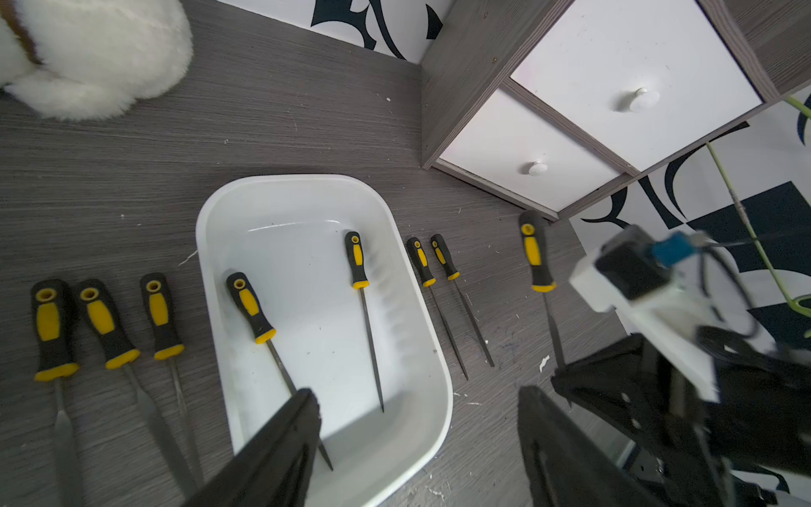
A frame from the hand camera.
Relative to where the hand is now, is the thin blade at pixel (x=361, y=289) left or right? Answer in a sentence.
To line up with the thin blade at pixel (x=361, y=289), the gripper must shift left.

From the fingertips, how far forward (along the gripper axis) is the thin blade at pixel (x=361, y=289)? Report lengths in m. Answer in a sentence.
The fingertips would draw level with the thin blade at pixel (x=361, y=289) after a forward move of 0.190 m.

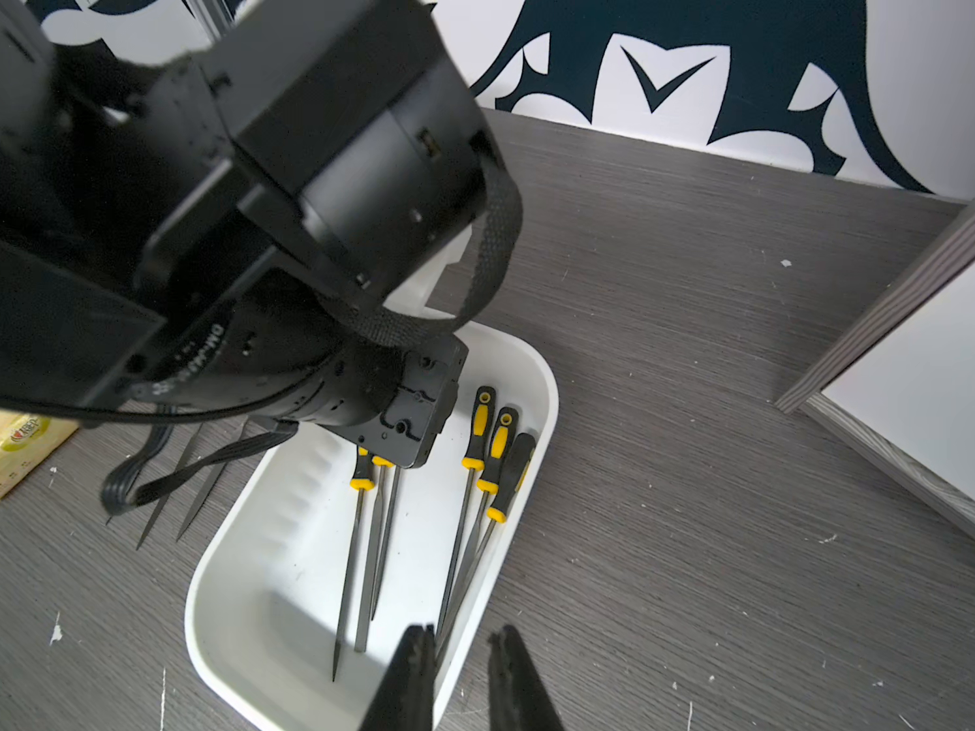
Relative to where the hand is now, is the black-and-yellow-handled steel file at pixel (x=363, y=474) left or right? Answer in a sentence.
To line up with the black-and-yellow-handled steel file at pixel (x=363, y=474), the gripper must shift left.

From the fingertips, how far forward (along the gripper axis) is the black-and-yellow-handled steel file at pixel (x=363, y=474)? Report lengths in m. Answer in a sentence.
The fingertips would draw level with the black-and-yellow-handled steel file at pixel (x=363, y=474) after a forward move of 0.202 m.

